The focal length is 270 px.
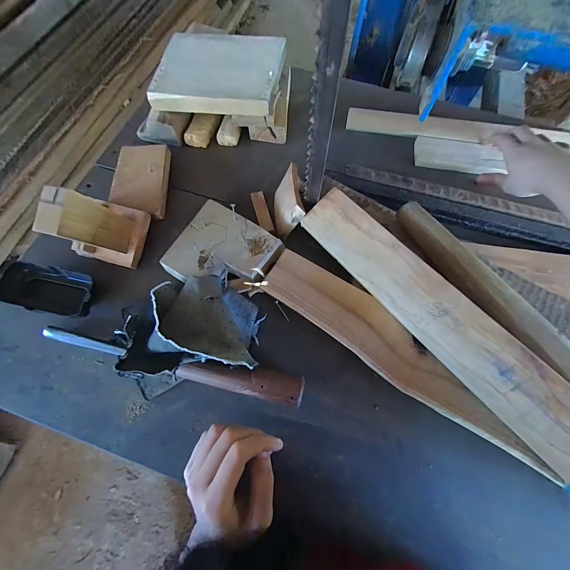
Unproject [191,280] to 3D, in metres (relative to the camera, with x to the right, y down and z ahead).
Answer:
(-0.103, -0.005, 0.294)

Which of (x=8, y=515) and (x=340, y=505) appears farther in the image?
(x=8, y=515)

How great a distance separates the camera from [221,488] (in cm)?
20.0

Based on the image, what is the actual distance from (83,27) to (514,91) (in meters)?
1.449

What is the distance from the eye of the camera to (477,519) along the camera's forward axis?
0.259 m

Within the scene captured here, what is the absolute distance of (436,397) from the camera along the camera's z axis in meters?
0.273

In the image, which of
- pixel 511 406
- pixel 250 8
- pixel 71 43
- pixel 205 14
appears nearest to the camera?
pixel 511 406

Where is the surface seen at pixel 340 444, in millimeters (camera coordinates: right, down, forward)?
(58, 167, 280)

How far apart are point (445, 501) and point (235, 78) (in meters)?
0.554

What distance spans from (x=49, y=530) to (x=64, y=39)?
5.537 ft

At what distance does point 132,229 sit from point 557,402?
1.512 feet

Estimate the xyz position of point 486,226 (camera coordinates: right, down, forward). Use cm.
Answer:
(27.0, -7.9, 35.9)

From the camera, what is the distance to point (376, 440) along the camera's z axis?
0.279 metres

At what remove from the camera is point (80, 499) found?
33.53 inches

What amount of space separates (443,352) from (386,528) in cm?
17.5

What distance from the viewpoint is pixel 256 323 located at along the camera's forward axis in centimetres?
31.3

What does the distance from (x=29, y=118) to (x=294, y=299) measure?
1.240m

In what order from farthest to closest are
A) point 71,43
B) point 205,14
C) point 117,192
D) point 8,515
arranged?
point 205,14, point 71,43, point 8,515, point 117,192

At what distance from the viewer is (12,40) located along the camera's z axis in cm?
88.7

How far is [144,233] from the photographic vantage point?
339 millimetres

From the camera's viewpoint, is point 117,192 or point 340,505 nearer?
point 340,505

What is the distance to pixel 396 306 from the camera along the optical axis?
0.903 ft
